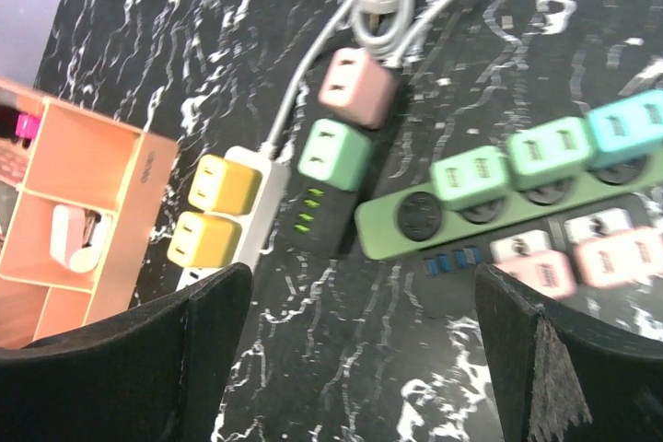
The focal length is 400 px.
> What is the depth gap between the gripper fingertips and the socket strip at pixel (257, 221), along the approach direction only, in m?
0.145 m
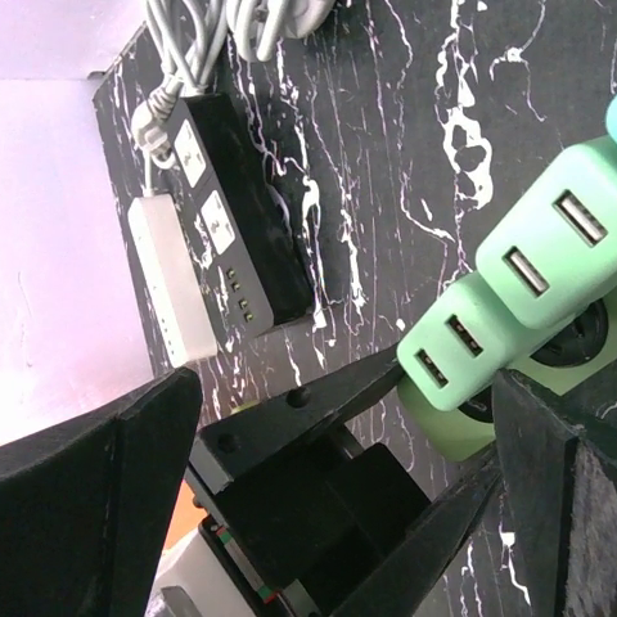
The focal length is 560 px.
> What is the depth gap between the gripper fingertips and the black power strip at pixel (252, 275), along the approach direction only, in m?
0.159 m
